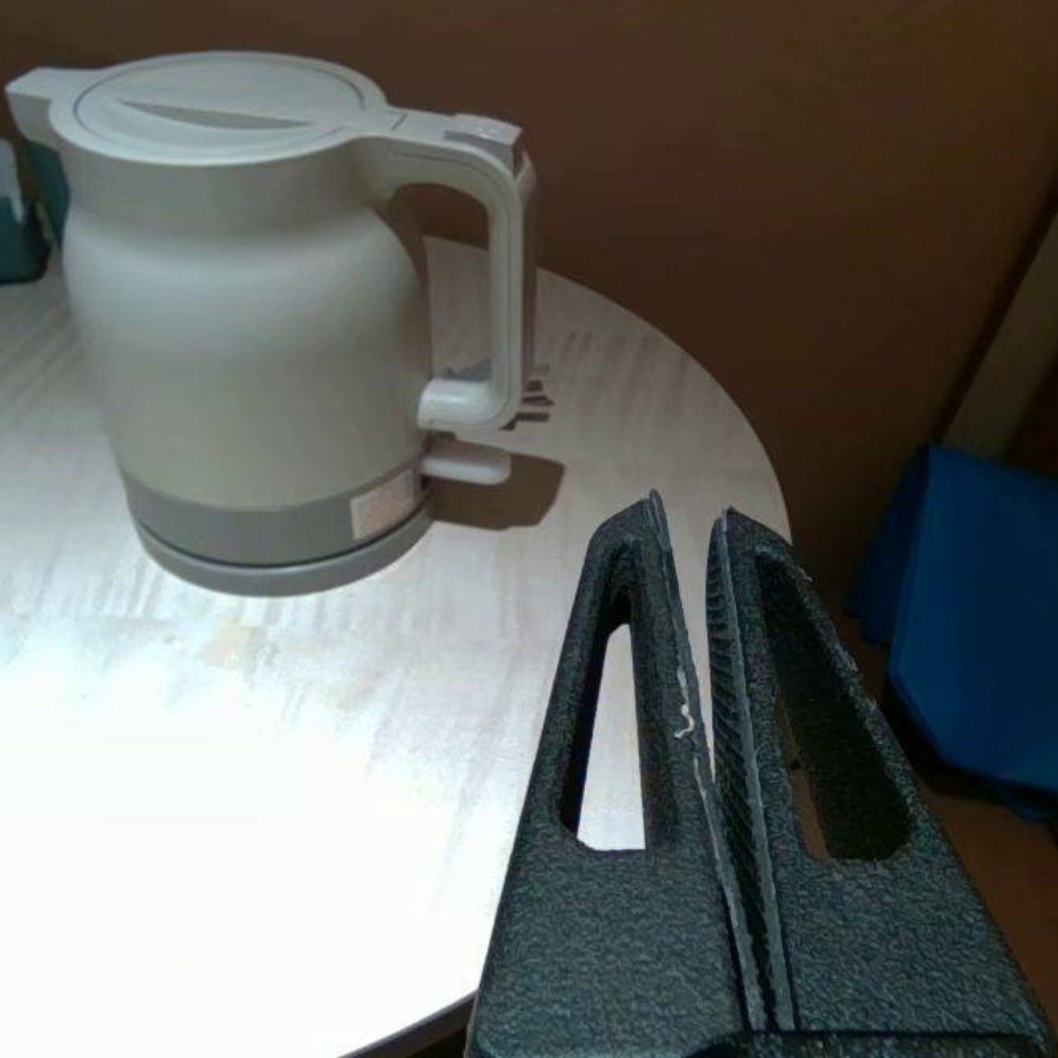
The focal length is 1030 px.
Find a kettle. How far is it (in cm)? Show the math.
Position in the image: (265, 321)
Opposite edges: (88, 357), (534, 226)
Span in pixels = sqrt((534 - 88)^2 + (357 - 226)^2) = 465 px
Actual span: about 16.6 cm
Distance from the camera = focal length * actual span / span in pixels = 1030 * 16.6 / 465 = 36.8 cm
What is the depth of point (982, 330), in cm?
75.9
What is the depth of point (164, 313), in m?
0.341
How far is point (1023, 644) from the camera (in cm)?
66.0
